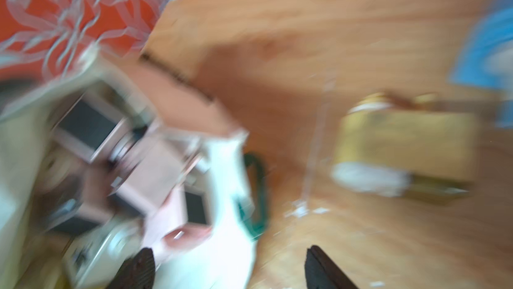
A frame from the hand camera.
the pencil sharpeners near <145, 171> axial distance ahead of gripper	0.13 meters
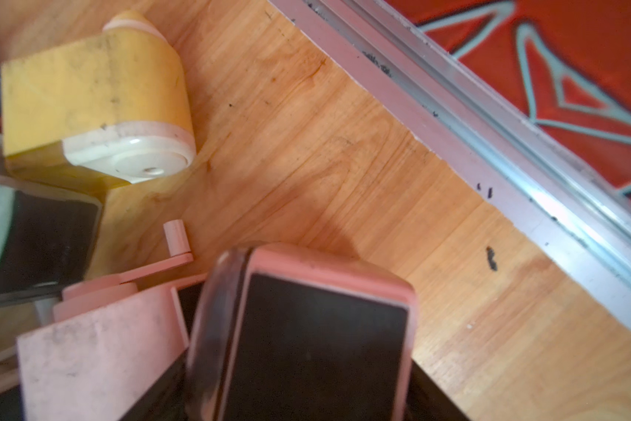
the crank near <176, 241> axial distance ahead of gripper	0.07 meters
